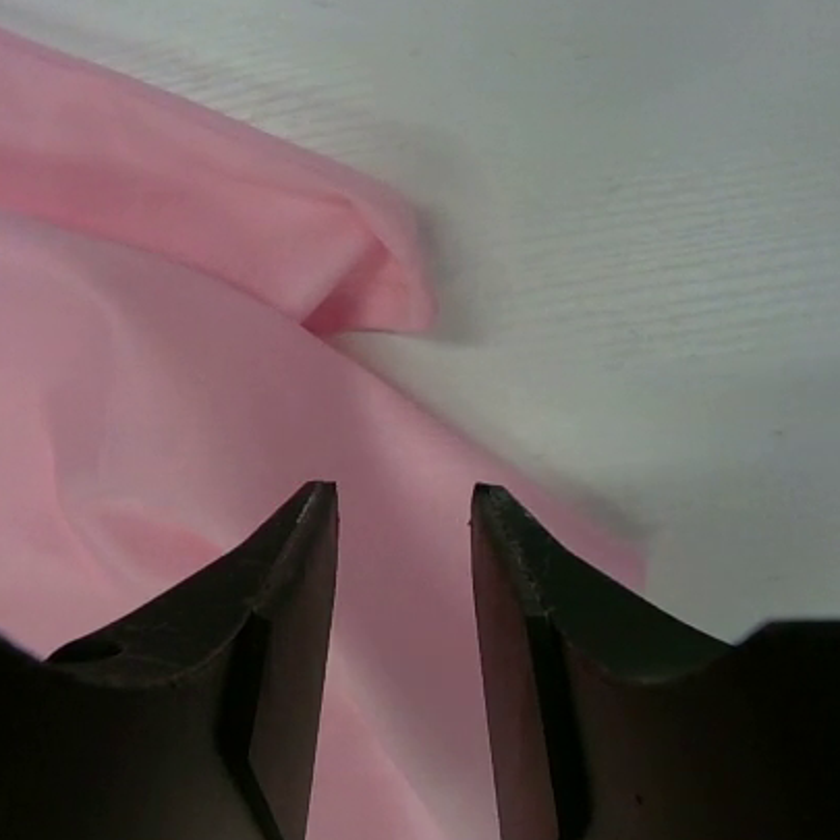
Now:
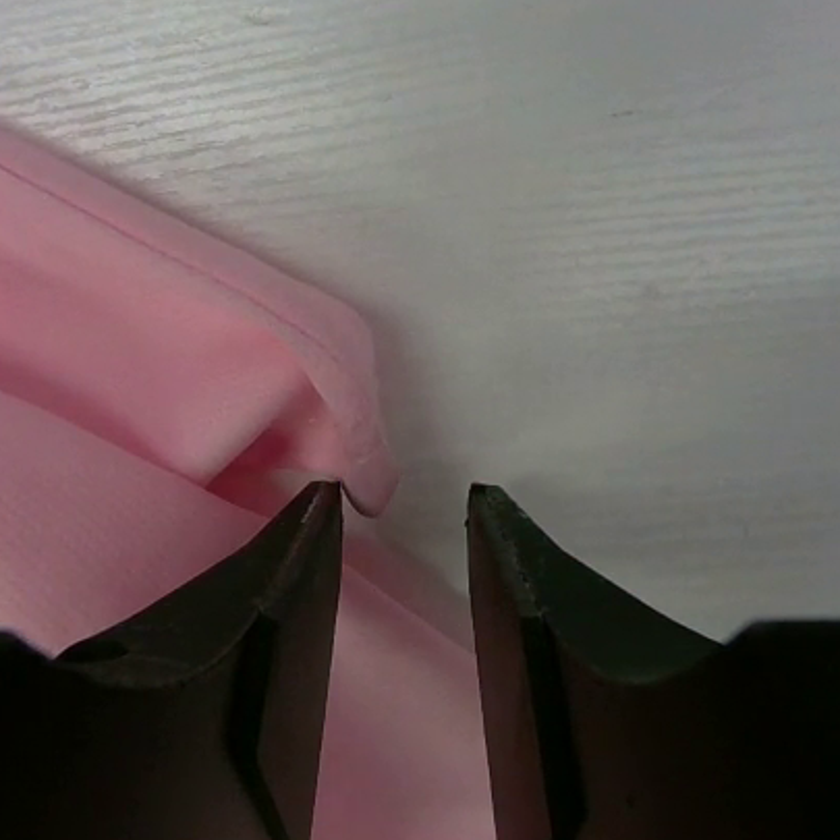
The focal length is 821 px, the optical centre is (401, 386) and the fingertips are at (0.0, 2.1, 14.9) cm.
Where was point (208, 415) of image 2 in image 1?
[298, 272]
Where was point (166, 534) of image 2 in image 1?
[275, 357]
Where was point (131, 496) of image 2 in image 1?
[253, 326]
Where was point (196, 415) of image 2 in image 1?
[290, 272]
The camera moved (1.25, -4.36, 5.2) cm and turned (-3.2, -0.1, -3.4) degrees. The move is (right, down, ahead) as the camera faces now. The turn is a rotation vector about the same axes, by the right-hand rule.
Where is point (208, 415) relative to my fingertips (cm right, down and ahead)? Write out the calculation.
Same point in image 1: (298, 272)
Lens distortion: small
Without the rotation = (298, 272) rotated by (3.2, 0.1, 3.4) degrees = (307, 219)
Shift in y = 219 - 415 = -196 px
Pixels from centre = 219 - 386 = -167 px
Depth = (focal length * move down - pixels from centre * move ahead) / shift = (821 * (-4.36) - (-167) * 5.2) / (-196) = (-3579.56 - (-868.4)) / (-196) = -2711.16 / (-196) = 13.8 cm
Right of the camera = (x - centre x) * depth / focal length = (208 - 401) * 13.8 / 821 = -3.2 cm
Down from the camera = (y - centre y) * depth / focal length = (415 - 386) * 13.8 / 821 = 0.5 cm
From the fingertips = (right, down, depth) - fingertips = (-3.2, 0.5, 13.8) - (0.0, 2.1, 14.9) = (-3.2, -1.6, -1.1) cm
Between the fingers? no
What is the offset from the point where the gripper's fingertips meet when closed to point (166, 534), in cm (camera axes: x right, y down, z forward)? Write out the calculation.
Same point in image 1: (275, 357)
Lens distortion: small
Without the rotation = (275, 357) rotated by (3.2, 0.1, 3.4) degrees = (279, 304)
Shift in y = 304 - 534 = -230 px
Pixels from centre = 304 - 386 = -82 px
Depth = (focal length * move down - pixels from centre * move ahead) / shift = (821 * (-4.36) - (-82) * 5.2) / (-230) = (-3579.56 - (-426.4)) / (-230) = -3153.16 / (-230) = 13.7 cm
Right of the camera = (x - centre x) * depth / focal length = (166 - 401) * 13.7 / 821 = -3.9 cm
Down from the camera = (y - centre y) * depth / focal length = (534 - 386) * 13.7 / 821 = 2.5 cm
From the fingertips = (right, down, depth) - fingertips = (-3.9, 2.5, 13.7) - (0.0, 2.1, 14.9) = (-3.9, 0.4, -1.2) cm
Between the fingers? maybe
